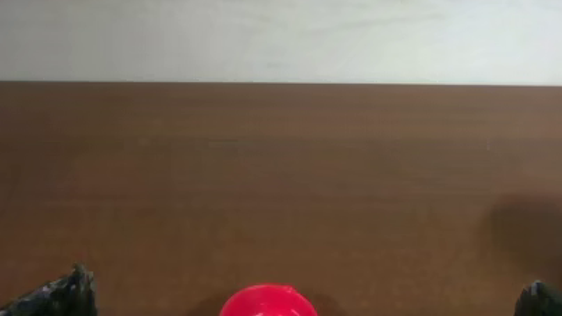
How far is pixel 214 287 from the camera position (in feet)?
1.051

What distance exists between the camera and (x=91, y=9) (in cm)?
59.9

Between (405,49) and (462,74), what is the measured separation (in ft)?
0.294

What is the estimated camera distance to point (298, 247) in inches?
13.86

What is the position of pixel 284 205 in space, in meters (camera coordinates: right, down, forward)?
(0.004, 0.041, 0.396)

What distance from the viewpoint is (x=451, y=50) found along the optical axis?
1.933 feet

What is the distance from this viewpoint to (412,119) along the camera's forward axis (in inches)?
20.72

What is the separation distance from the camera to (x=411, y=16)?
56.9 centimetres

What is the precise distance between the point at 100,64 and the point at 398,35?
0.410 m

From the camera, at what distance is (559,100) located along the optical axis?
1.834ft

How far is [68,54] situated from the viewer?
2.091ft

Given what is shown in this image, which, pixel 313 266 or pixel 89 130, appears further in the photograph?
pixel 89 130

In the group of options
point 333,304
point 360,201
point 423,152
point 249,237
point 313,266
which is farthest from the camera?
point 423,152

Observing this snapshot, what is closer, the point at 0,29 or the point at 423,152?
the point at 423,152

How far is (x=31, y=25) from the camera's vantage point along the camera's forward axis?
2.033ft

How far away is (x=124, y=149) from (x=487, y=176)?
1.206 feet

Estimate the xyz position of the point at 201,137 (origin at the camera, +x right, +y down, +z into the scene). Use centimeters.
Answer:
(-8.6, -2.3, 50.2)

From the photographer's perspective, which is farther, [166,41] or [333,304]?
[166,41]

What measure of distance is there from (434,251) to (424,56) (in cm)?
33.8

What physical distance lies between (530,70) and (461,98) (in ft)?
0.389

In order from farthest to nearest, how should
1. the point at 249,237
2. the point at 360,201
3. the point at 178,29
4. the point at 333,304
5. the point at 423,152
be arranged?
the point at 178,29, the point at 423,152, the point at 360,201, the point at 249,237, the point at 333,304

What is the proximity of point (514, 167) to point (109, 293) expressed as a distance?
14.83 inches

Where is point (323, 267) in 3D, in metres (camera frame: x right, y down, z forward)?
(0.032, 0.080, 0.333)
